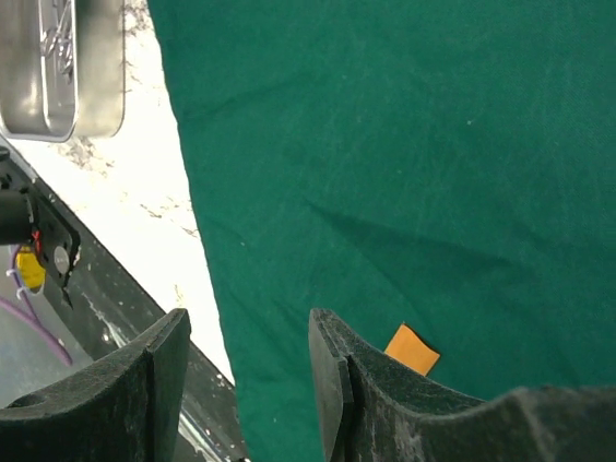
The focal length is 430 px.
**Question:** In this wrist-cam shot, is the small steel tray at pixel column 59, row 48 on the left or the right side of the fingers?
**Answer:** left

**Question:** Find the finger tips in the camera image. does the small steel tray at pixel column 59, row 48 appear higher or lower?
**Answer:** higher

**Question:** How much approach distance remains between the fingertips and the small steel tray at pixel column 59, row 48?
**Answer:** 341mm

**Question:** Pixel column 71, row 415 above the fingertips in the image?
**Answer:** no

